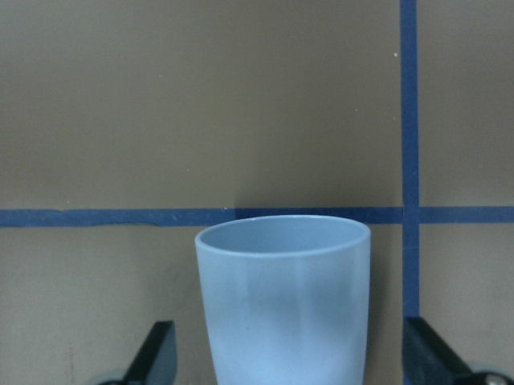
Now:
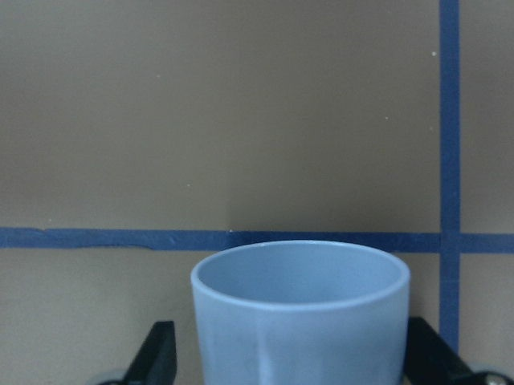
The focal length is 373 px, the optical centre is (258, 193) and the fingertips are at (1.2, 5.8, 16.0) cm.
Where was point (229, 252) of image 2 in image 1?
[224, 225]
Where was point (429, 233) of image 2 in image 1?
[393, 207]
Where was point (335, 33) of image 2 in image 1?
[311, 37]
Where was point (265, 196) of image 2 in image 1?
[254, 179]
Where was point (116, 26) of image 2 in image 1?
[119, 31]
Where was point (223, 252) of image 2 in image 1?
[219, 225]
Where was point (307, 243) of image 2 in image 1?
[290, 217]
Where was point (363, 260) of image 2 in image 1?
[336, 227]
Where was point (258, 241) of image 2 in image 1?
[248, 216]
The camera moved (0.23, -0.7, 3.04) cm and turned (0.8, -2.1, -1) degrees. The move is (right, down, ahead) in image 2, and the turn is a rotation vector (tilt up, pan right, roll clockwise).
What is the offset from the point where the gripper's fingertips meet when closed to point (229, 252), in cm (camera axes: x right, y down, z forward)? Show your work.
In image 1: (224, 225)
Lens distortion: small
Without the rotation = (224, 225) rotated by (-0.8, 2.1, 1) degrees = (237, 230)
Disparity in y = 230 - 252 = -22 px
Pixels from centre = 230 - 193 = 37 px
Depth = (focal length * move down - pixels from centre * move ahead) / disparity = (373 * (-0.7) - 37 * 3.04) / (-22) = (-261.1 - 112.48) / (-22) = -373.58 / (-22) = 17.0 cm
Right of the camera = (x - centre x) * depth / focal length = (229 - 258) * 17.0 / 373 = -1.3 cm
Down from the camera = (y - centre y) * depth / focal length = (252 - 193) * 17.0 / 373 = 2.7 cm
Offset = (right, down, depth) - fingertips = (-1.3, 2.7, 17.0) - (1.2, 5.8, 16.0) = (-2.5, -3.1, 1.0) cm
Would closing now pinch that exact spot? no
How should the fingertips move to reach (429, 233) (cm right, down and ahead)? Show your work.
In image 1: (393, 207)
Lens distortion: small
Without the rotation = (393, 207) rotated by (-0.8, 2.1, 1) degrees = (408, 215)
Disparity in x = 408 - 429 = -21 px
Pixels from centre = 408 - 258 = 150 px
Depth = (focal length * move right - pixels from centre * move ahead) / disparity = (373 * 0.23 - 150 * 3.04) / (-21) = (85.79 - 456) / (-21) = -370.21 / (-21) = 17.6 cm
Right of the camera = (x - centre x) * depth / focal length = (429 - 258) * 17.6 / 373 = 8.1 cm
Down from the camera = (y - centre y) * depth / focal length = (233 - 193) * 17.6 / 373 = 1.9 cm
Offset = (right, down, depth) - fingertips = (8.1, 1.9, 17.6) - (1.2, 5.8, 16.0) = (6.9, -3.9, 1.6) cm
Would closing now pinch that exact spot? no
